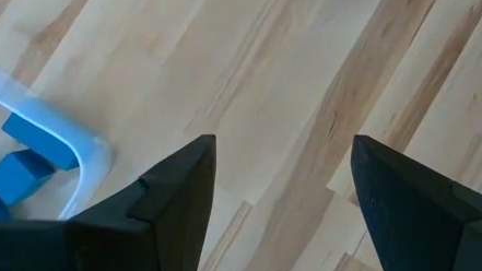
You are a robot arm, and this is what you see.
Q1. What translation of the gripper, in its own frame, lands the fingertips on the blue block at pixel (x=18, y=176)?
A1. Left: 19.5 cm, down: 9.9 cm and forward: 13.5 cm.

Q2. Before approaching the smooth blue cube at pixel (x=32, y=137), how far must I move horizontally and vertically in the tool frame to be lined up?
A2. Left: 18.9 cm and down: 7.3 cm.

